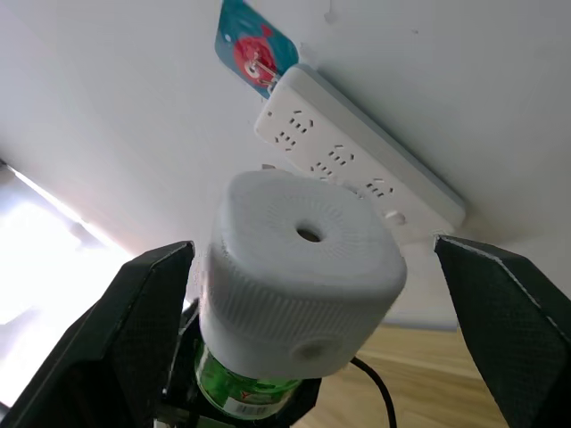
In the comparison between the point at x=392, y=245 and the point at x=440, y=121, the closer to the camera is the point at x=392, y=245.
Relative to the point at x=216, y=258, the point at x=437, y=149 is further back by seven inches.
The range offset of the point at x=371, y=224 beyond the point at x=162, y=374 is one inch.
